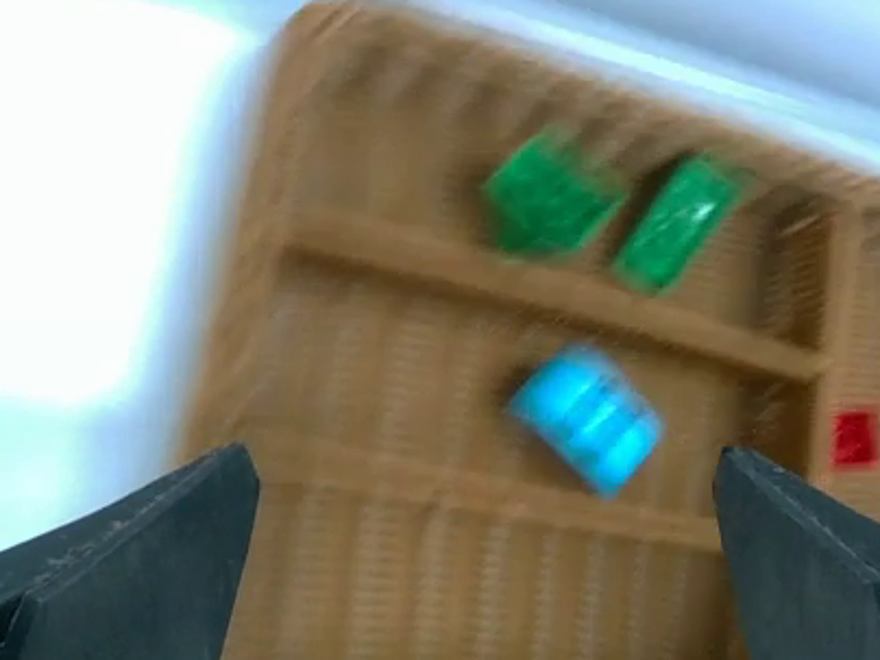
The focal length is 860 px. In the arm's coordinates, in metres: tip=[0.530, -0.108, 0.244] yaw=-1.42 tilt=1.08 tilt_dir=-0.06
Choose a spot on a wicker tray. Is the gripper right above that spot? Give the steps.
Wicker tray: pixel (451, 608)
Where the gripper would land: (305, 492)
Offset right in the picture: about 0.064 m
Offset up in the picture: about -0.049 m
Picture right, in the arm's axes = (cos(yaw), sin(yaw)) = (cos(-1.42), sin(-1.42)) = (0.150, -0.989)
Picture up, in the arm's axes = (-sin(yaw), cos(yaw)) = (0.989, 0.150)
Move = offset right * picture right + offset up * picture up = 0.064 * (0.150, -0.989) + (-0.049) * (0.989, 0.150) = (-0.039, -0.071) m
Goal = tip + move = (0.530, -0.108) + (-0.039, -0.071) = (0.491, -0.179) m
Distance to move = sqrt((-0.039)^2 + (-0.071)^2) = 0.081 m
Lined up (within 0.02 m)? 0.081 >= 0.02, so no
